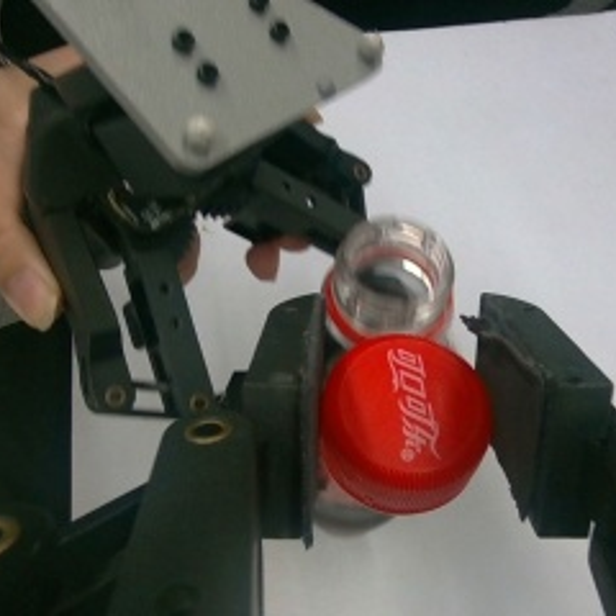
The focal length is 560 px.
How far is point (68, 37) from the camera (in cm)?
10.1
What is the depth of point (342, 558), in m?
0.269
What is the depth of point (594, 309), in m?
0.352
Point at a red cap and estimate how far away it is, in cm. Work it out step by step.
Location: (406, 411)
Edges: (405, 337), (405, 512)
Size in the image = 512 - 337 = 175 px
Actual size: about 2.7 cm
Depth = focal length * actual size / size in the image = 560 * 2.7 / 175 = 8.6 cm
